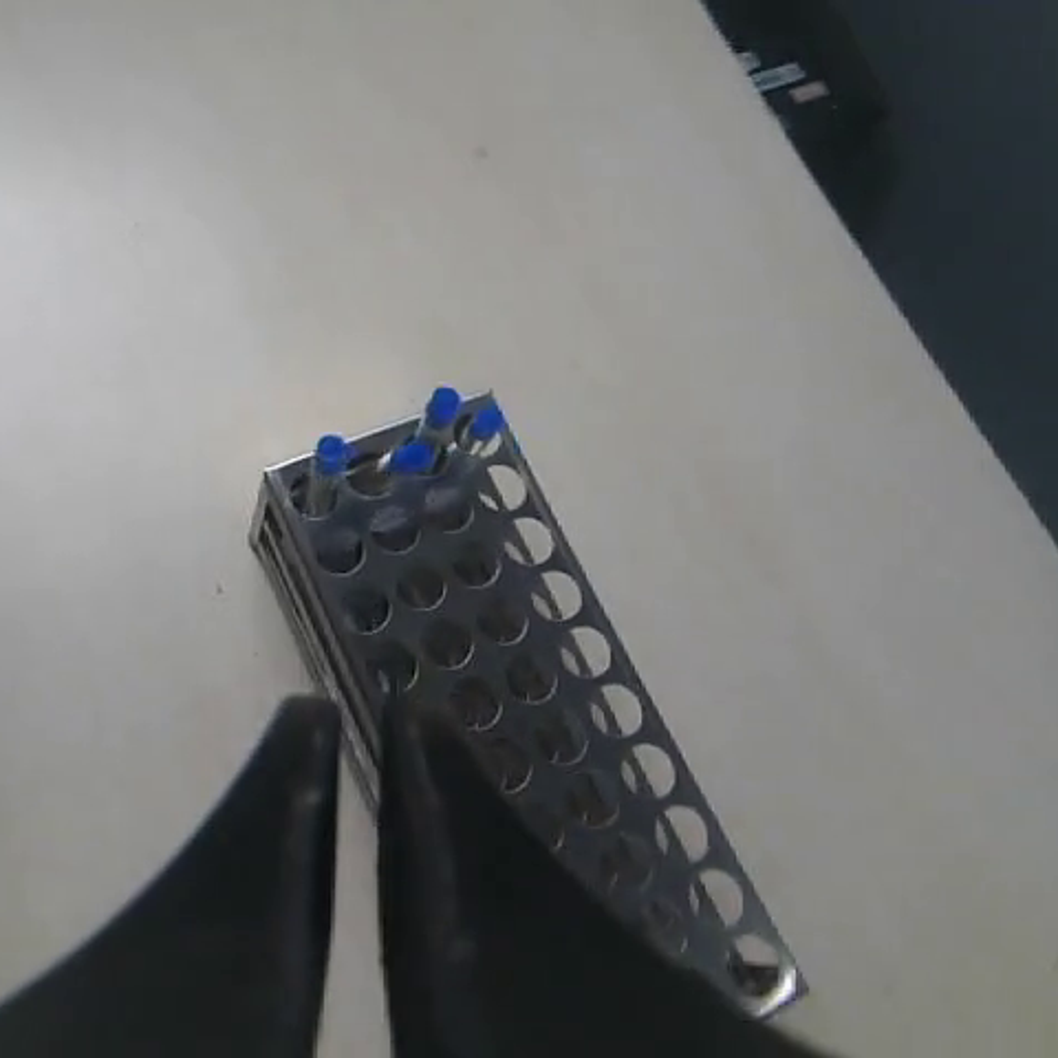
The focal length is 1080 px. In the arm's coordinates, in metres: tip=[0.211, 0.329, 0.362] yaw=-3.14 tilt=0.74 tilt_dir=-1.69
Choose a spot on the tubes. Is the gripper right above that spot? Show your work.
Tubes: at (415, 461)
Spot straight below the gripper: (247, 879)
Error right in the picture ≈ 0.057 m
Error up in the picture ≈ 0.161 m
Picture right, in the arm's axes = (cos(yaw), sin(yaw)) = (cos(-3.14), sin(-3.14)) = (-1.000, -0.002)
Picture up, in the arm's axes = (-sin(yaw), cos(yaw)) = (0.002, -1.000)
Move = error right * picture right + error up * picture up = 0.057 * (-1.000, -0.002) + 0.161 * (0.002, -1.000) = (-0.057, -0.161) m
Goal = tip + move = (0.211, 0.329) + (-0.057, -0.161) = (0.154, 0.168) m
Length of the move = sqrt((-0.057)^2 + (-0.161)^2) = 0.171 m
Lined up (within 0.02 m)? 0.171 >= 0.02, so no
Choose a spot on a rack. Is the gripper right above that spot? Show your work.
Rack: at (571, 686)
Spot straight below the gripper: (247, 879)
Error right in the picture ≈ 0.124 m
Error up in the picture ≈ 0.073 m
Picture right, in the arm's axes = (cos(yaw), sin(yaw)) = (cos(-3.14), sin(-3.14)) = (-1.000, -0.002)
Picture up, in the arm's axes = (-sin(yaw), cos(yaw)) = (0.002, -1.000)
Move = error right * picture right + error up * picture up = 0.124 * (-1.000, -0.002) + 0.073 * (0.002, -1.000) = (-0.124, -0.073) m
Goal = tip + move = (0.211, 0.329) + (-0.124, -0.073) = (0.087, 0.256) m
Length of the move = sqrt((-0.124)^2 + (-0.073)^2) = 0.144 m
Lined up (within 0.02 m)? 0.144 >= 0.02, so no
